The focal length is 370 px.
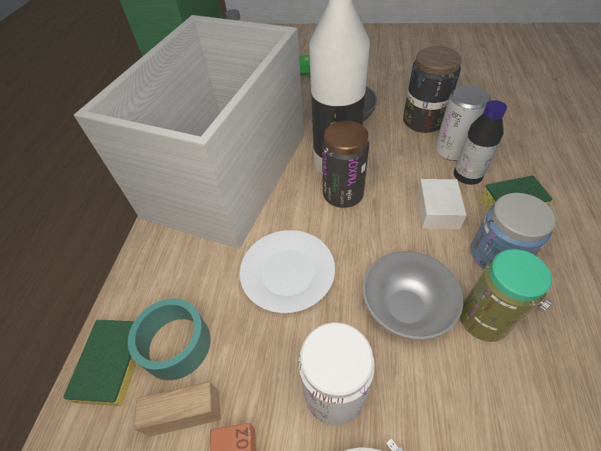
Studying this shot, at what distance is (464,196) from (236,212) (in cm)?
39.6

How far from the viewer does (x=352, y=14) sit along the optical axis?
1.636ft

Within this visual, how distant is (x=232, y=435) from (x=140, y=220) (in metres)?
0.405

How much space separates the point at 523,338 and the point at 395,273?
18.4 cm

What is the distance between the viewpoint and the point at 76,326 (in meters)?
1.260

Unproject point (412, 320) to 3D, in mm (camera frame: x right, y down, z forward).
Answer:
(155, 132, 516)

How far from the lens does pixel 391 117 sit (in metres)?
0.798

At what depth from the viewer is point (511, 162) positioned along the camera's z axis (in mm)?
696

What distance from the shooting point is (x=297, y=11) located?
1.065m

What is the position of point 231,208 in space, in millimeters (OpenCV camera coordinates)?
(-101, -25, 548)

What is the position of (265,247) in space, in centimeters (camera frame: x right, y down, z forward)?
(-5.6, 3.6, 59.7)

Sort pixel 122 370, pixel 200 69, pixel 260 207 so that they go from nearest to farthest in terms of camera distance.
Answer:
pixel 122 370 < pixel 260 207 < pixel 200 69

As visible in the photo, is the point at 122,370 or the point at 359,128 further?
the point at 359,128

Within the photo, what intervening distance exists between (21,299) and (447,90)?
4.988ft

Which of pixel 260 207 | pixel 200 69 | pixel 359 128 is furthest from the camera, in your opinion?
pixel 200 69

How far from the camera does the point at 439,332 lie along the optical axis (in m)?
0.473

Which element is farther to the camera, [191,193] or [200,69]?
[200,69]

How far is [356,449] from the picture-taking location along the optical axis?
39.9cm

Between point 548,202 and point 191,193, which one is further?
point 548,202

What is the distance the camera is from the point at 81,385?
46.6 cm

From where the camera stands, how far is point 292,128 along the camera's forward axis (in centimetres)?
70.1

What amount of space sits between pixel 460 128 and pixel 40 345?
1395 mm

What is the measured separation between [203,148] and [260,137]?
15.1 centimetres
